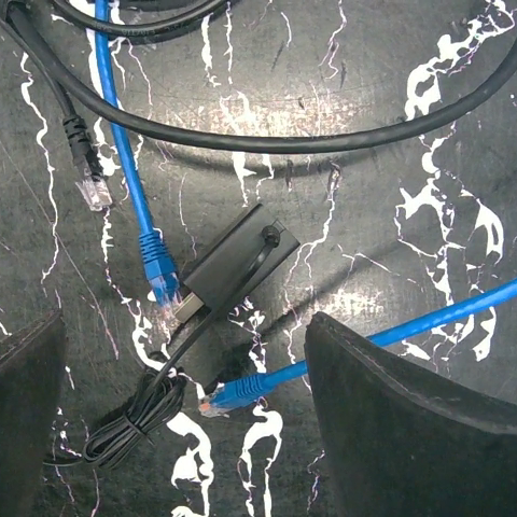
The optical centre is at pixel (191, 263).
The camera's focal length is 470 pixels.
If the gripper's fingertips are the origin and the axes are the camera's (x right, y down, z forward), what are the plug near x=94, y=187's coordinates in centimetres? (-3.8, -5.3, 7.1)
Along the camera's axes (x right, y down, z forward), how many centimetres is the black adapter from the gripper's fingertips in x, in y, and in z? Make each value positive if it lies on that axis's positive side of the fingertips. (1.8, -1.4, 5.3)
